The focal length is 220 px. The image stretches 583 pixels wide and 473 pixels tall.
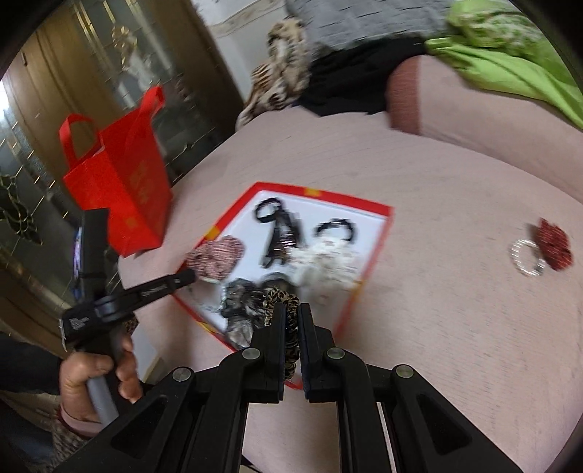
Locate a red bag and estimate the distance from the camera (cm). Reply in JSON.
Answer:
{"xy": [123, 196], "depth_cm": 33.0}

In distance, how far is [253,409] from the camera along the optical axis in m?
0.20

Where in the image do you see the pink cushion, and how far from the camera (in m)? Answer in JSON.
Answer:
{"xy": [455, 327], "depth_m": 0.189}

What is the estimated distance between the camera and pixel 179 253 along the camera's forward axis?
410 mm

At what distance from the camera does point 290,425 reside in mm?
182

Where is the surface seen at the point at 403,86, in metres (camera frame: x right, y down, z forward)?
(0.292, -0.417, 0.395)

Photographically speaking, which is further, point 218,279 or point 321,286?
point 218,279

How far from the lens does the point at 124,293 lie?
136mm

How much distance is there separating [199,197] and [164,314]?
0.31m

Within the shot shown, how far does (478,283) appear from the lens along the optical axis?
204 millimetres

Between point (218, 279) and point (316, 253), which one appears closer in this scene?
point (316, 253)

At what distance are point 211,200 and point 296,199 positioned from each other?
22.3 cm

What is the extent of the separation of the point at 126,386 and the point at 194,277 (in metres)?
0.16

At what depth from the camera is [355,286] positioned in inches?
9.26

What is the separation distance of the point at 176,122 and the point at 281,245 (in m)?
0.99

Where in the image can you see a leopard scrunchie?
[287, 327]

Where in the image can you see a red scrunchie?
(551, 241)

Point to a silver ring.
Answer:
(526, 260)

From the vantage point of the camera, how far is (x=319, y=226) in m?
0.33

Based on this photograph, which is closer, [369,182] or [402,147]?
[369,182]

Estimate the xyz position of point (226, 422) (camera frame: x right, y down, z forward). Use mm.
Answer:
(-16, 44, 43)

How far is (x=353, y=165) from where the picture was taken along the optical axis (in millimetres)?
413

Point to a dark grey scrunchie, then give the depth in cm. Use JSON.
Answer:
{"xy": [240, 305], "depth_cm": 23.8}
